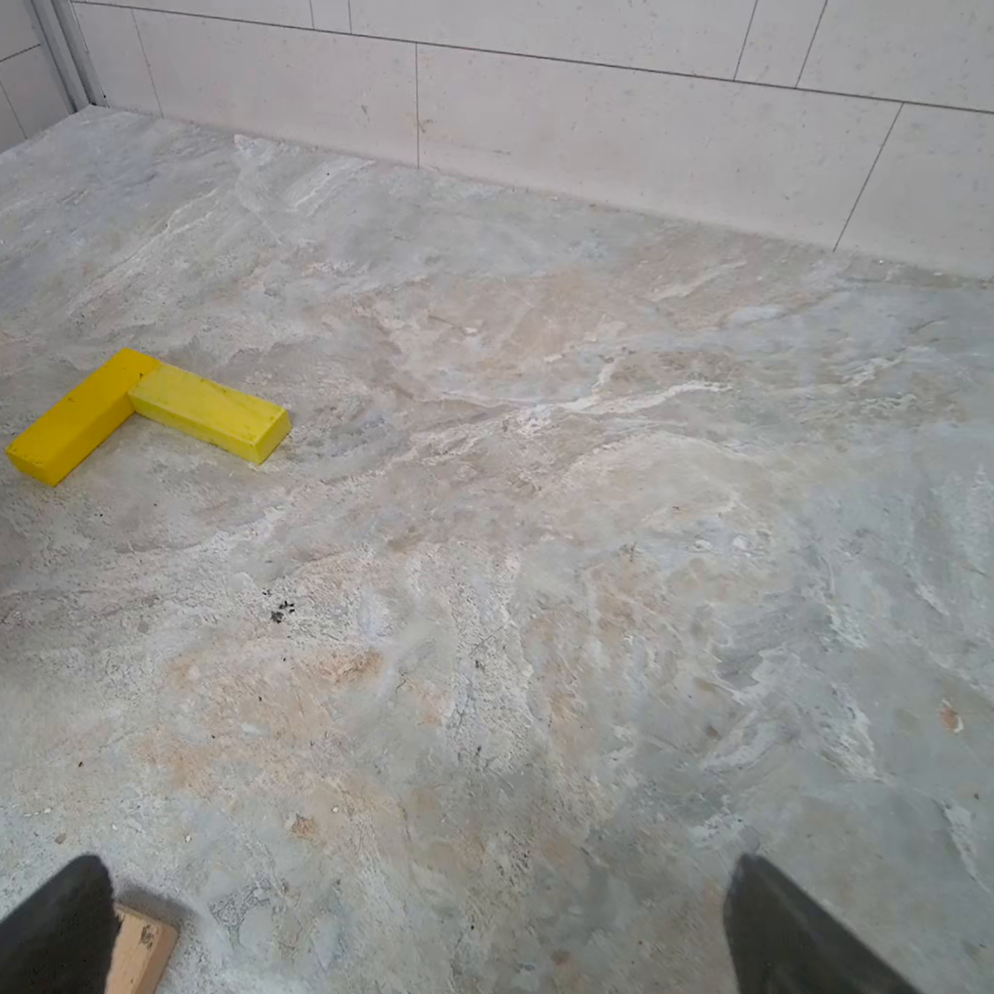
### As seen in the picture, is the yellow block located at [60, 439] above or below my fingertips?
above

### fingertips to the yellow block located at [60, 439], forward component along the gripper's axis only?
24.9 centimetres

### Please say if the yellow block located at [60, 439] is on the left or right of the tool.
left

